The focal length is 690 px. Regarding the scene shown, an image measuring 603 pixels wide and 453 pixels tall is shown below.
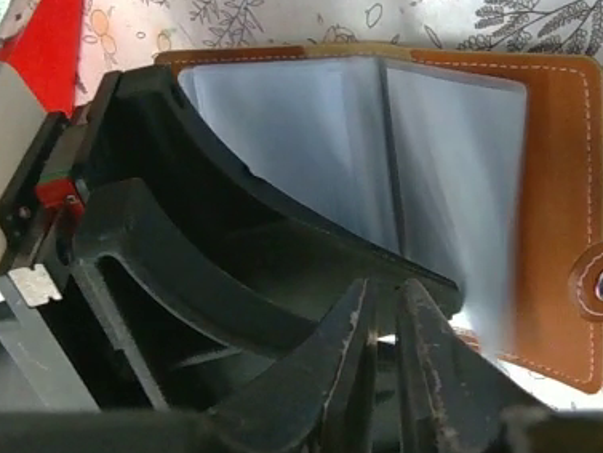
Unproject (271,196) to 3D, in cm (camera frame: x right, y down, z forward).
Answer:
(-0.8, -0.9, 20.1)

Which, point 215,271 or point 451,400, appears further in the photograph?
point 215,271

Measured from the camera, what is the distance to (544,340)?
0.654ft

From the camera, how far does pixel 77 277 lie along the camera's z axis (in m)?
0.13

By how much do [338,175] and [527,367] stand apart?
0.281 ft

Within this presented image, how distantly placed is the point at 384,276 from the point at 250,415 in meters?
0.14

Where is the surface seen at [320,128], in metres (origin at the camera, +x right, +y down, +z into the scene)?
(0.007, -0.032, 0.226)

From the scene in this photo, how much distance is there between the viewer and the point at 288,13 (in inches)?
9.22

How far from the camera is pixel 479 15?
0.19 meters

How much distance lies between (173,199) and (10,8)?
0.260 feet

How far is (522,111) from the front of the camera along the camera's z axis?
0.17m

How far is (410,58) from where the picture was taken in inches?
8.10

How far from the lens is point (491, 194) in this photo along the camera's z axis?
0.19 metres

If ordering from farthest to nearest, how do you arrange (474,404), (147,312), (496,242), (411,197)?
(411,197) → (496,242) → (147,312) → (474,404)

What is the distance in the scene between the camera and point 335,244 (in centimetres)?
20.3

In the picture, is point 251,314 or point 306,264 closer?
point 251,314

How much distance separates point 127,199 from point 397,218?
108mm

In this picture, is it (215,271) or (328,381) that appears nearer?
(328,381)

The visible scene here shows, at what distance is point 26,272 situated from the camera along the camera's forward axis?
0.14 m

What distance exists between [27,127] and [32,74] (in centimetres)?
16.9

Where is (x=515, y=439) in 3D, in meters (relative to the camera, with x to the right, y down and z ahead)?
(0.012, 0.012, 0.037)

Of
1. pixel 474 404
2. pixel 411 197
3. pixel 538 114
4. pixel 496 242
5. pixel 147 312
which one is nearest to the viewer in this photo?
pixel 474 404
